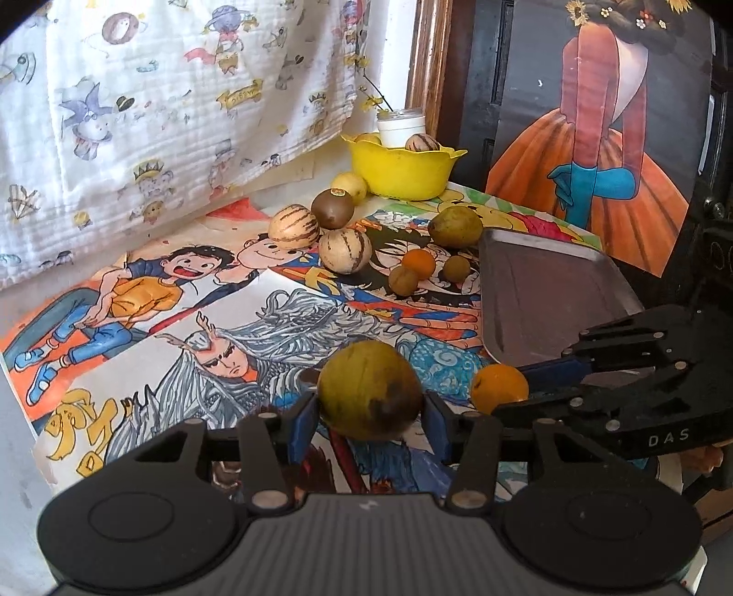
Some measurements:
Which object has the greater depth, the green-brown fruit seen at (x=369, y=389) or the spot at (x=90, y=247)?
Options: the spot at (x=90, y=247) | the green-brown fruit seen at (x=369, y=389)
the spot at (x=90, y=247)
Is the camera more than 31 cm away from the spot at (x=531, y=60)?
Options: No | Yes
Yes
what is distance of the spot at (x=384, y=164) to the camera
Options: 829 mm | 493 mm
493 mm
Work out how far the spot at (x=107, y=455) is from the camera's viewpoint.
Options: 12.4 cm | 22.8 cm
12.4 cm
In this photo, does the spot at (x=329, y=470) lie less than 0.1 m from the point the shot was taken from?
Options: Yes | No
No
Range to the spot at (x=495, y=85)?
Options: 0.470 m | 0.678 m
0.678 m
